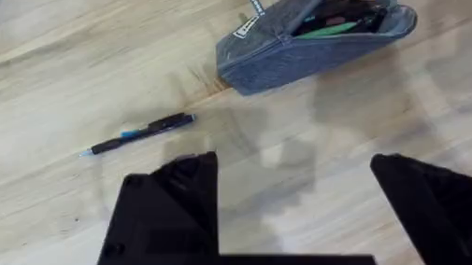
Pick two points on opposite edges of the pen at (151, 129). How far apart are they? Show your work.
Actual size: about 14.5 cm
Opposite edges: (82, 152), (194, 115)
Size in pixels = sqrt((194 - 82)^2 + (152 - 115)^2) = 118 px
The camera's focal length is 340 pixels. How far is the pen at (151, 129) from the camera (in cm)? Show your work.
Depth = focal length * actual size / size in pixels = 340 * 14.5 / 118 = 41.8 cm
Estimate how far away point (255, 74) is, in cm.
38.6
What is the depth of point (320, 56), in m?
0.37
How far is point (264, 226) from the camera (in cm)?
43.7
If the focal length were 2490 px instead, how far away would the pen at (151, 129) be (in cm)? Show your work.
Depth = focal length * actual size / size in pixels = 2490 * 14.5 / 118 = 306.0 cm
